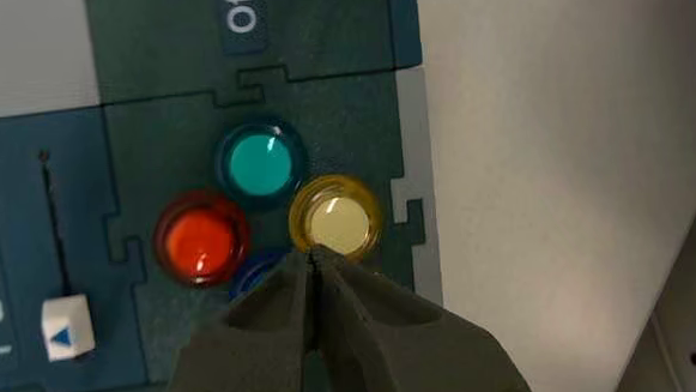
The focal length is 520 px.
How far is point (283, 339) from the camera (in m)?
0.08
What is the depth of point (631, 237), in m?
0.29
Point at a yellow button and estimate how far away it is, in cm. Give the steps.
Position in the image: (336, 218)
Edges: (290, 207), (381, 222)
Span in the image = √((381 - 290)² + (222 - 207)²) = 92 px
Real span ≈ 3.2 cm
Depth = focal length · real span / span in the image = 520 · 3.2 / 92 = 18.1 cm
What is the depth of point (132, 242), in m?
0.18
